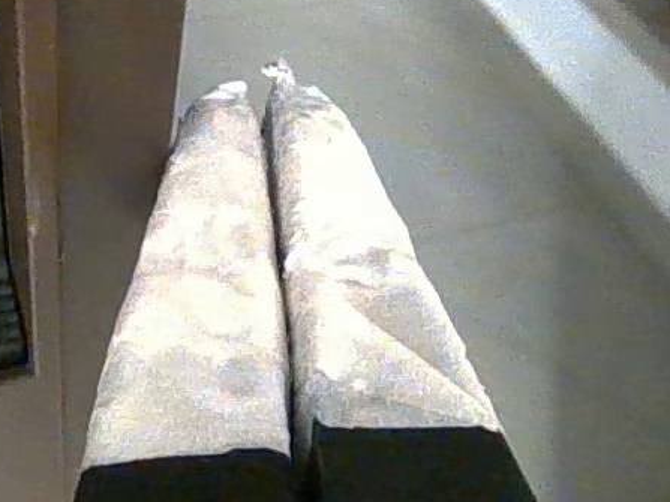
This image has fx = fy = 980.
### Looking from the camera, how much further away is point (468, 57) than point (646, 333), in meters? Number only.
0.32

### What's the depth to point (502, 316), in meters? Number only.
1.53

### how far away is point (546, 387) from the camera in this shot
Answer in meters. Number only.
1.47

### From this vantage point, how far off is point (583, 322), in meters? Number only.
1.56

